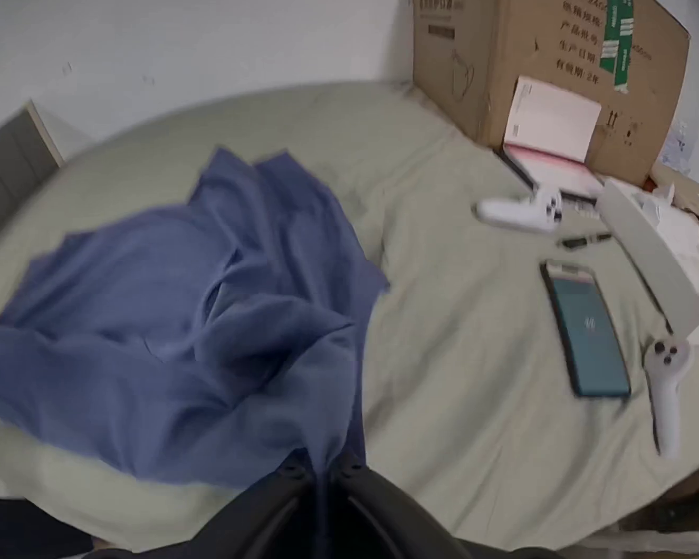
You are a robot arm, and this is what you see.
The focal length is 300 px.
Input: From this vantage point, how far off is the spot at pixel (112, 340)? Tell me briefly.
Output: Roughly 219 millimeters from the viewpoint.
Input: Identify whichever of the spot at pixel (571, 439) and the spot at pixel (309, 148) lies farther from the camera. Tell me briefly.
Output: Farther: the spot at pixel (309, 148)
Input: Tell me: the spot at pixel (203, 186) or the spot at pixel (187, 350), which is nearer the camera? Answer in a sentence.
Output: The nearer one is the spot at pixel (187, 350).
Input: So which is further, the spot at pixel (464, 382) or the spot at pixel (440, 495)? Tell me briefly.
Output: the spot at pixel (464, 382)
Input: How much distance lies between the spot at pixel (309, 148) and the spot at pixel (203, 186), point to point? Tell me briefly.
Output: Somewhere around 229 millimeters.
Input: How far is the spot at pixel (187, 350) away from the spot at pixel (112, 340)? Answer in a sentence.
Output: It's about 94 millimeters.
